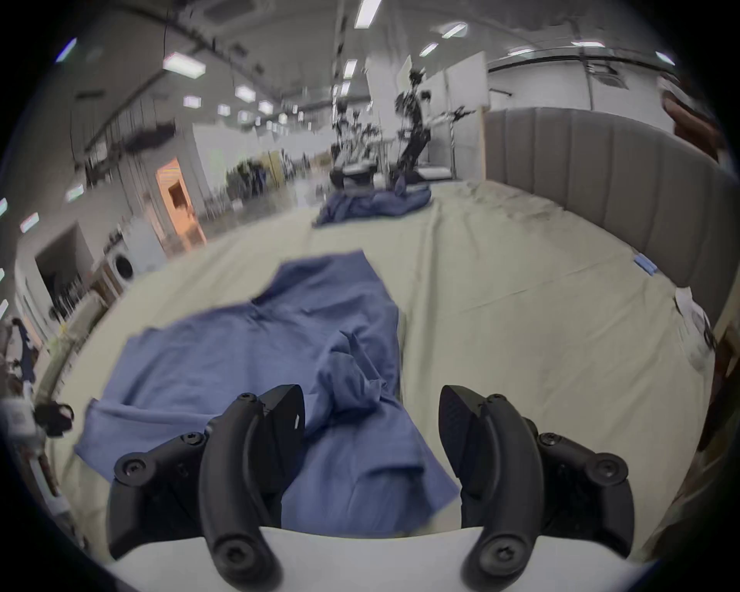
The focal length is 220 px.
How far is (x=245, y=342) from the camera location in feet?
0.844

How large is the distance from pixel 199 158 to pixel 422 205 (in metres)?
7.650

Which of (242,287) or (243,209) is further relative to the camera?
(243,209)

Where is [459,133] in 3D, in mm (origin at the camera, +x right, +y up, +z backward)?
(1233, 2256, -2314)

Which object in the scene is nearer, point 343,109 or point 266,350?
point 266,350

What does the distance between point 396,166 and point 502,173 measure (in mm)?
1831

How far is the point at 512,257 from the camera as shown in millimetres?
321

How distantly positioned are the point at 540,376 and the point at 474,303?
0.121 meters

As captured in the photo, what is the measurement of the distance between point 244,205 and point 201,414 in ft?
21.152

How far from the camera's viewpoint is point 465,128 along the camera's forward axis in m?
2.137

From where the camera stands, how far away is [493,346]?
0.202 meters

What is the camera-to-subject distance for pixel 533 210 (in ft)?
1.570

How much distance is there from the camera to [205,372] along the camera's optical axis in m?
0.225

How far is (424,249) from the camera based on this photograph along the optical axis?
14.93 inches

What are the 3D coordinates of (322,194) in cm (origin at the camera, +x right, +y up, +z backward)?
(-84.2, 182.4, -360.4)

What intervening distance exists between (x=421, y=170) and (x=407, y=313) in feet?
7.723

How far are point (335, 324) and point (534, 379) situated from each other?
0.221 m

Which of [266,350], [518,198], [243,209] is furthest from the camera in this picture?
[243,209]

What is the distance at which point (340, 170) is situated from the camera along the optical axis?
3.392m

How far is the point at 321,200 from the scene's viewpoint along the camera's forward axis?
3.295 metres

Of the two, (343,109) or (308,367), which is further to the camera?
(343,109)

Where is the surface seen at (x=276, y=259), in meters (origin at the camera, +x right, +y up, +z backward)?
(-0.206, 0.081, -0.454)

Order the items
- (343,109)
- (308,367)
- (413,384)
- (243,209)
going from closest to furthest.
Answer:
(413,384) → (308,367) → (343,109) → (243,209)
